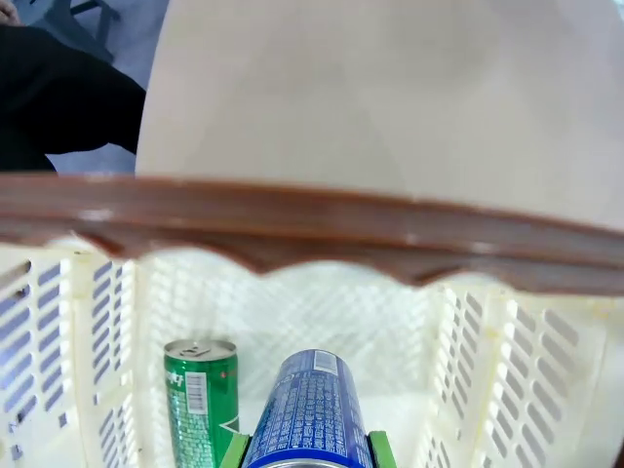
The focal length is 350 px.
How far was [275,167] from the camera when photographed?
234 millimetres

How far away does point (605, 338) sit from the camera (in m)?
0.09

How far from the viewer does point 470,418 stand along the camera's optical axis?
0.18 m

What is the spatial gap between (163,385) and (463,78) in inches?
13.70

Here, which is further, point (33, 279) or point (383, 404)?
point (383, 404)

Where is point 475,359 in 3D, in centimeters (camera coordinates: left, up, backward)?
(-9.8, -7.2, -18.7)

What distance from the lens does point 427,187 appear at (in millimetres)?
242

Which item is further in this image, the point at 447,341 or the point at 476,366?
the point at 447,341

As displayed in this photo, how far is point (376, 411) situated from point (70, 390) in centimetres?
22.7

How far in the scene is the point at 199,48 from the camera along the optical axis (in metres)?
0.21

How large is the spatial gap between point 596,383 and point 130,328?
296mm

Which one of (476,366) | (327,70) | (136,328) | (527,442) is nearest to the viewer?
(527,442)

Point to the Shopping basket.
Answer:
(293, 229)

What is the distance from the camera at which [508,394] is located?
0.493ft

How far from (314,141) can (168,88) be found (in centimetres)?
11.0

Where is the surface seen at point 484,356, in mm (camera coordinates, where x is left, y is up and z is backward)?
(-98, -67, -178)

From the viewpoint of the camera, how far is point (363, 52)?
21.7cm

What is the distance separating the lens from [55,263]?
15.0 centimetres
